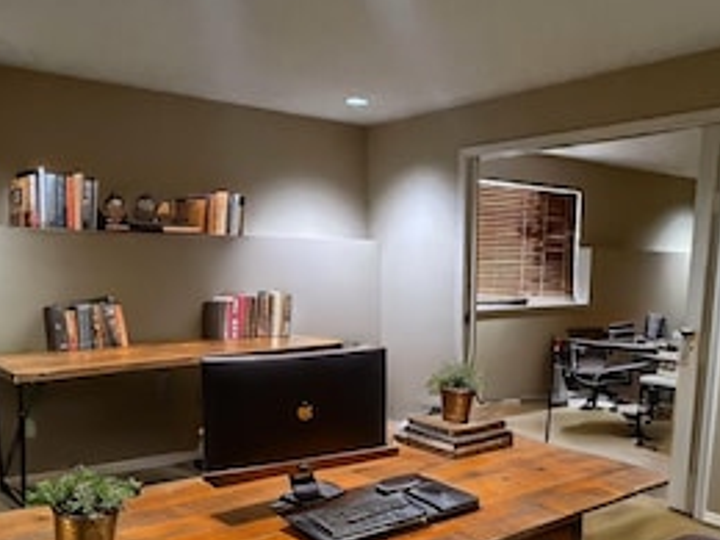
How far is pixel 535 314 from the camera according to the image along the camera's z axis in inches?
274

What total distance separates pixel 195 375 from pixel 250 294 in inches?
26.1

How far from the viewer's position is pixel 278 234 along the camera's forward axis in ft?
17.9

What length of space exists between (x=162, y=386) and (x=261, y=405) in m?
3.14

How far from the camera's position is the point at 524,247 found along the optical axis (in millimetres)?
6970

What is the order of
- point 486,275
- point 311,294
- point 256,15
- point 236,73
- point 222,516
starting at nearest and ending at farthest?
point 222,516, point 256,15, point 236,73, point 311,294, point 486,275

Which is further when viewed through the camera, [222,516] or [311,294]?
[311,294]

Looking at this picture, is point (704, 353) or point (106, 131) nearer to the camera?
point (704, 353)

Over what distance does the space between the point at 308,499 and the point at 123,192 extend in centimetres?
339

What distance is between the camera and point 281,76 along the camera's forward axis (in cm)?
447

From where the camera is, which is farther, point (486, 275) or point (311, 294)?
point (486, 275)

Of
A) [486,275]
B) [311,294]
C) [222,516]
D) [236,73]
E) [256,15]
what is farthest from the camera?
[486,275]

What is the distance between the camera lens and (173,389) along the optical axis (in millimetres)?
4850

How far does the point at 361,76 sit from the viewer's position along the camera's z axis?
4.42 metres

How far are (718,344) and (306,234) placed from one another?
3.09 m

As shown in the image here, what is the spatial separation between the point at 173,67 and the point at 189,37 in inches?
24.7

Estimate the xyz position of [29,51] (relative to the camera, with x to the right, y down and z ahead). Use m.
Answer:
(-1.62, -1.02, 4.11)

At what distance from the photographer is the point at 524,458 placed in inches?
90.1

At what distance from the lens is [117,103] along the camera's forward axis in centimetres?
483

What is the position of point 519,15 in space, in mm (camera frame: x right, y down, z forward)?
(697, -1038, 3309)

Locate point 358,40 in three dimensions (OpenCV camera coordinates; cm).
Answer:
(2, -104, 375)

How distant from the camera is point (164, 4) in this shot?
3.32 metres

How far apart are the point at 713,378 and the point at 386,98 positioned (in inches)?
106
